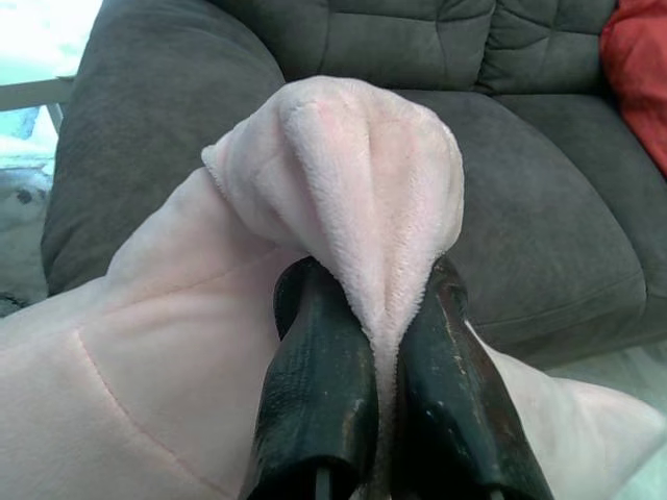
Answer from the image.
Question: How far does the camera sit from the surface at (x=112, y=292)?
(a) 19.7 inches
(b) 9.4 inches
(c) 4.5 inches
Answer: c

Question: How far does the camera sit from the surface at (x=501, y=89)?
(a) 76.7 inches
(b) 17.3 inches
(c) 36.5 inches
Answer: c

Question: How far does the camera sit from the surface at (x=195, y=281)?
(a) 4.5 inches
(b) 2.8 inches
Answer: a

Question: How far does the camera sit from the surface at (x=373, y=468)?
(a) 4.5 inches
(b) 2.4 inches
Answer: b

Question: How far does the camera sit from the surface at (x=52, y=94)?
(a) 327.7 inches
(b) 150.1 inches
(c) 68.8 inches
(d) 31.5 inches
Answer: d

Question: How far does the camera sit from the surface at (x=370, y=244)?
(a) 6.5 inches
(b) 10.2 inches
(c) 4.1 inches
(d) 2.6 inches
Answer: d

